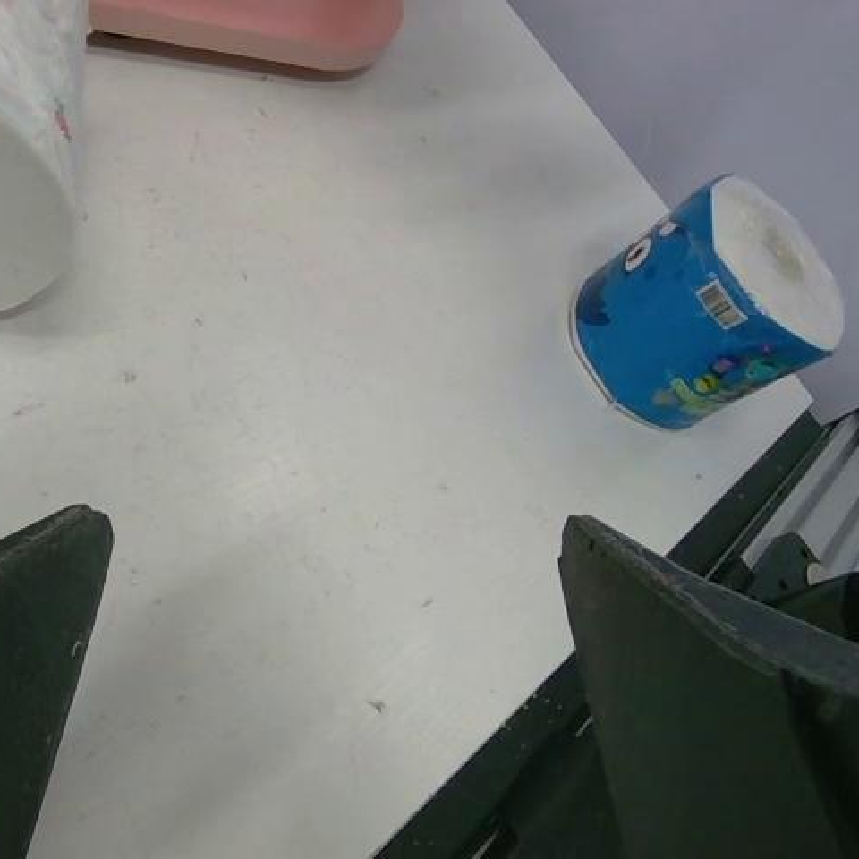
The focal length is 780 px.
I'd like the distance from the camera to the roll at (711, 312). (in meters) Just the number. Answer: 0.384
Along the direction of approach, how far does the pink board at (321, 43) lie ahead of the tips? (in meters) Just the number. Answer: 0.351
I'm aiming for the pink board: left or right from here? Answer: left
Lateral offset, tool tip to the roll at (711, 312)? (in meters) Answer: right: 0.179
